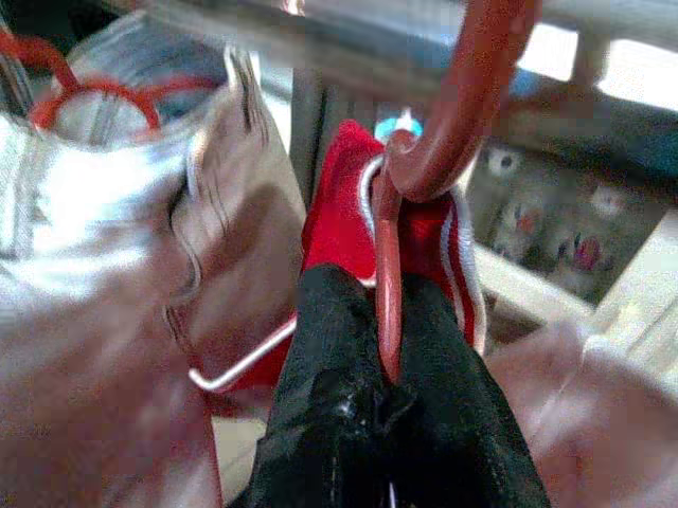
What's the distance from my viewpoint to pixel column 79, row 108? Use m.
around 0.247 m
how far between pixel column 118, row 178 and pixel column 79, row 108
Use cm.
around 11.2 cm
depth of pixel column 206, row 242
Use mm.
around 224 mm
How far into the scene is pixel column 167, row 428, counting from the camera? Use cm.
around 27.7 cm
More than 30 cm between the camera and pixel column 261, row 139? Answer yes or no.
no
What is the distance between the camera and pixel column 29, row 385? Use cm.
around 18.0 cm
